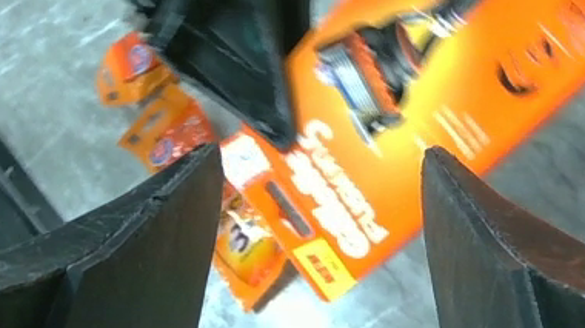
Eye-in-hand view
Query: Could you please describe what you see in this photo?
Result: A large, bright orange piece of packaging with white lettering and a yellow patch lies at an angle, with a dark item near its upper part. Several smaller orange packets are to its left. Dark gripper parts reach into the view from the top and the bottom corners, and the picture is rather blurry.
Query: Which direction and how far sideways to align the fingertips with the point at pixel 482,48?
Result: Best guess: 6.3 centimetres right.
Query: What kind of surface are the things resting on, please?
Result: They are resting on a plain grey surface.
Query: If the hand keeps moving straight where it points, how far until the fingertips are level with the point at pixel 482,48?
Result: Still 8.9 centimetres.
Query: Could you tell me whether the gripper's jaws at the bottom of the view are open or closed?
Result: Open, with a gap between them.
